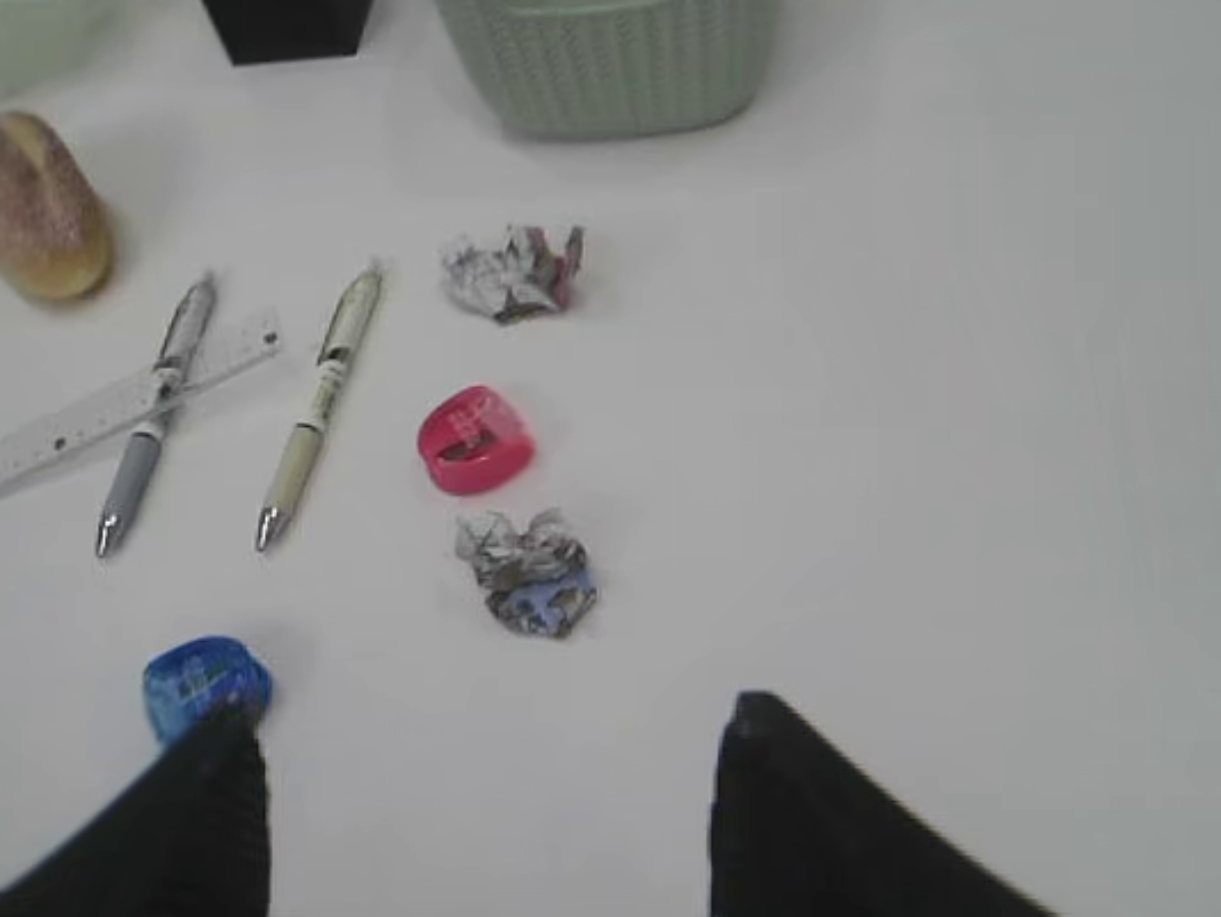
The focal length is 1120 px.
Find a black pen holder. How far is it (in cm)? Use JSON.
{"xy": [277, 33], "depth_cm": 58.6}
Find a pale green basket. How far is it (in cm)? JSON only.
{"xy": [572, 62], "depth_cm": 46.6}
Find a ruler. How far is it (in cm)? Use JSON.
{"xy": [49, 440], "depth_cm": 47.3}
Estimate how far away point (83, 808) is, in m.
0.383
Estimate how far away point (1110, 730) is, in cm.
32.8
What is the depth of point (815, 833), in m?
0.089
